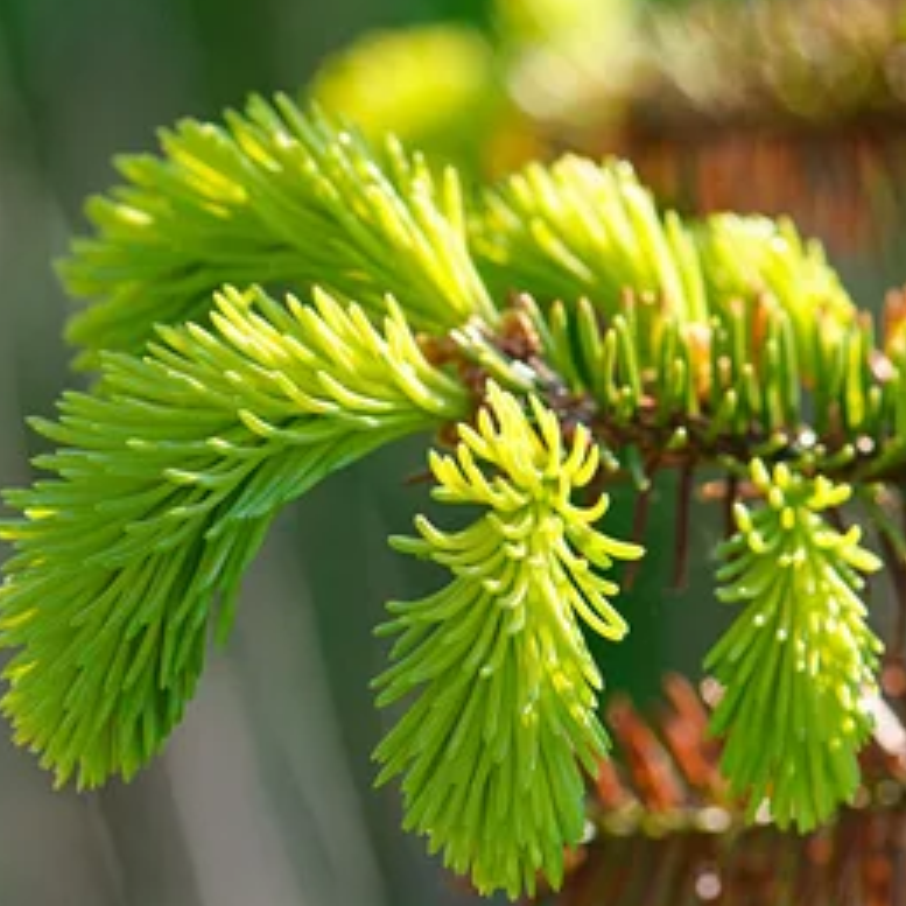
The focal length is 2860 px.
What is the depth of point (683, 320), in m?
0.270
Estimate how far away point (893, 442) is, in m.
0.267
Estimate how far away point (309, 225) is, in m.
0.267
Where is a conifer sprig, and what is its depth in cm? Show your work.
Position in the image: (183, 508)
Edge pixels: (12, 722), (348, 302)
Size in the image = √((348 − 12)² + (722 − 302)²) = 538 px
Real size ≈ 4.5 cm
Distance from the camera = focal length × real size ÷ size in the image = 2860 × 4.5 ÷ 538 = 23.9 cm
